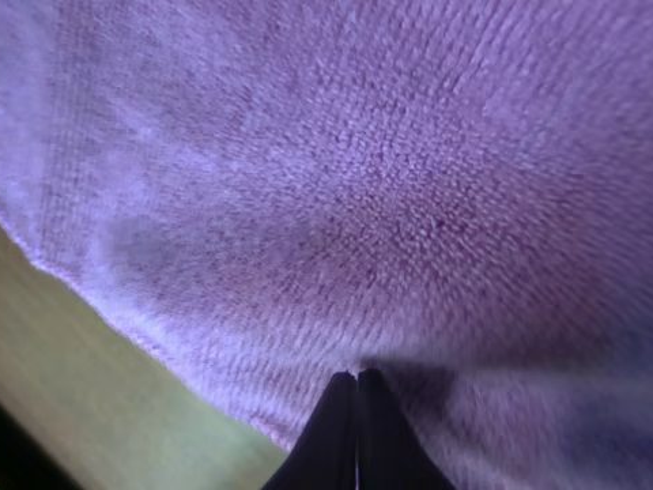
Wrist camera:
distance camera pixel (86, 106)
Roughly 117 mm from the viewpoint.
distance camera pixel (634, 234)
Roughly 66 mm from the viewpoint.
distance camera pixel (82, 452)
Roughly 191 mm from the viewpoint.
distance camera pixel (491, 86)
Roughly 68 mm from the viewpoint.
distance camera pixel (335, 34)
Roughly 79 mm from the viewpoint.
